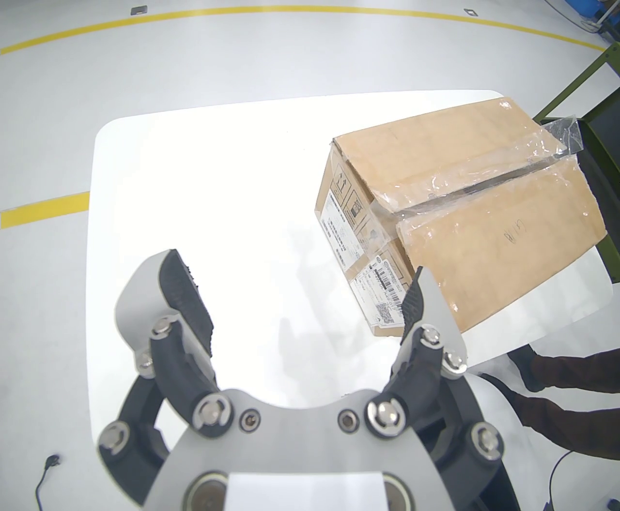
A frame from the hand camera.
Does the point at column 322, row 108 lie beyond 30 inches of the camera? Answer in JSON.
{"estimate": false}

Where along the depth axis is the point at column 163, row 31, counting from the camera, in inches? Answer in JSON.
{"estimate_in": 56.9}

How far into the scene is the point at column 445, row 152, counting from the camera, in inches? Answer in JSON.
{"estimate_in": 10.2}

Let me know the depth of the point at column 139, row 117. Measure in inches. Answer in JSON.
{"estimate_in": 17.4}

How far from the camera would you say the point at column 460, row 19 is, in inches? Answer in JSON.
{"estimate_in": 78.1}

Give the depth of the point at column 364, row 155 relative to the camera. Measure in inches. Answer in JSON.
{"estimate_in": 9.8}

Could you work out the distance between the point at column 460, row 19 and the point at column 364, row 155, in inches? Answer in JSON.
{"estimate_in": 125.3}

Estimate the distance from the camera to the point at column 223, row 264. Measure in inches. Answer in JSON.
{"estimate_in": 14.4}

